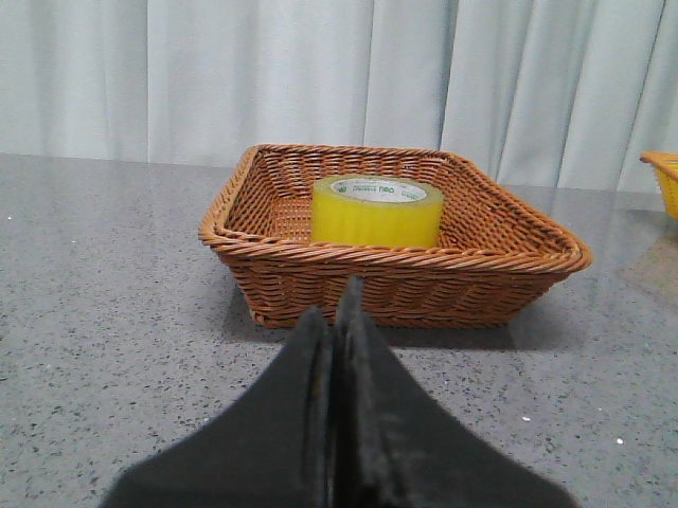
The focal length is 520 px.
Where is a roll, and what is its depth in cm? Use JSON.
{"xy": [376, 210], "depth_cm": 39.0}
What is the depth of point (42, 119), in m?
0.752
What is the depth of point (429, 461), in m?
0.063
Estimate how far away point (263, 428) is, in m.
0.069
